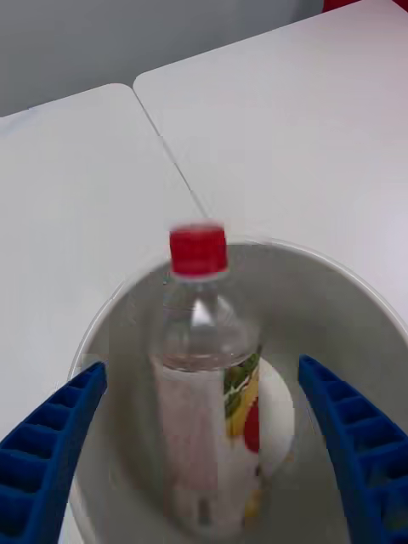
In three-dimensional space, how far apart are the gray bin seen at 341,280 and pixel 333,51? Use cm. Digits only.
66

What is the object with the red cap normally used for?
Holding a drink

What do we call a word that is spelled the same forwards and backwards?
A word that reads the same in both directions is called a palindrome.

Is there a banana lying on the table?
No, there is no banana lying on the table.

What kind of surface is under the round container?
White tabletops

